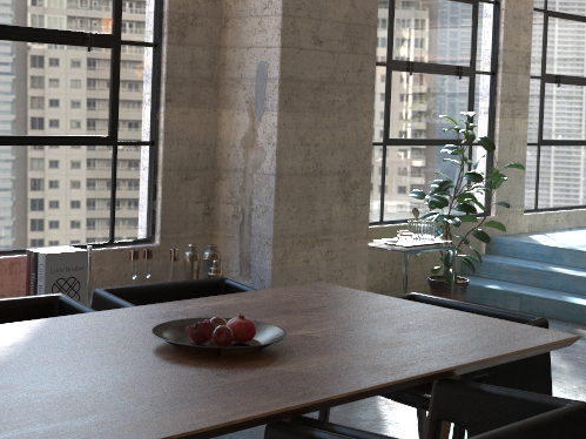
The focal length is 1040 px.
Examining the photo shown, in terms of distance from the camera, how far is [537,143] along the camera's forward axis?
32.0ft

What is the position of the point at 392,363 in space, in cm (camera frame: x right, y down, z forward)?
(31, 44, 327)

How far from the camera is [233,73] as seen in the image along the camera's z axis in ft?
22.2

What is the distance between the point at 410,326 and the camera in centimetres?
382

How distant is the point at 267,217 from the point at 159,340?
10.5ft

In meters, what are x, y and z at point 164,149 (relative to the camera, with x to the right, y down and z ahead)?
(-0.81, -0.45, 6.60)

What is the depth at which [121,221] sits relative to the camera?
21.4 feet

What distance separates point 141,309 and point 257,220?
2.76 meters

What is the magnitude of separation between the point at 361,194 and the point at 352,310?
3081 millimetres

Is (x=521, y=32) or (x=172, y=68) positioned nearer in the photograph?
(x=172, y=68)

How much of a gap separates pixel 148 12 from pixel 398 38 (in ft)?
8.09

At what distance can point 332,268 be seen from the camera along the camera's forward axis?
6.98 meters

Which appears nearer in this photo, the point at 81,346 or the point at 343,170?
the point at 81,346

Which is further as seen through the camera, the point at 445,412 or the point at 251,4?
the point at 251,4

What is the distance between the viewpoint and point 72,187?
245 inches

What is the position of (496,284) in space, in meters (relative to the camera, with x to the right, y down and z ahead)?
(1.64, 0.52, 8.51)

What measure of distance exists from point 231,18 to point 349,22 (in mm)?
782

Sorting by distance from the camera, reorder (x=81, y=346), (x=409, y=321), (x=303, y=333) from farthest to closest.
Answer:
1. (x=409, y=321)
2. (x=303, y=333)
3. (x=81, y=346)

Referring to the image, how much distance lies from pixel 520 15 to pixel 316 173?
11.4ft

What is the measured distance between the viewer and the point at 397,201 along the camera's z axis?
840cm

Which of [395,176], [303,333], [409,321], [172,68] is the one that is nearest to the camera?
[303,333]

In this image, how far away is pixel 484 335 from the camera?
12.2 feet

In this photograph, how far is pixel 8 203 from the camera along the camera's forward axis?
5942mm
